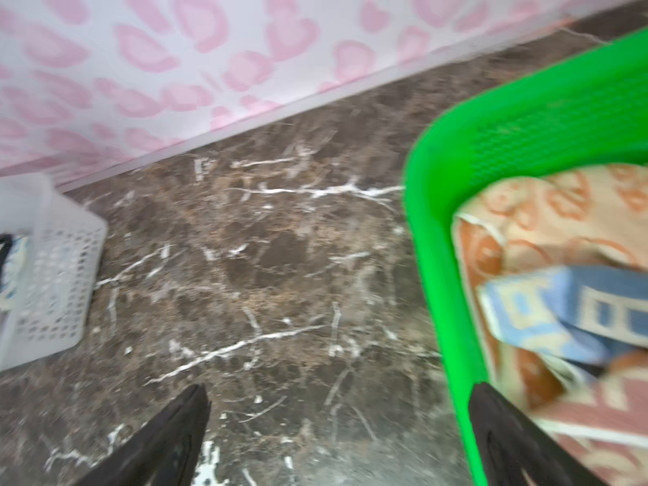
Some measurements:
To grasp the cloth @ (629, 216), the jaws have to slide right.
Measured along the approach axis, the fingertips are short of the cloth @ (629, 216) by 5.5 inches.
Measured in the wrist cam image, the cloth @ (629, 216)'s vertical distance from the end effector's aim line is 0.3 inches up.
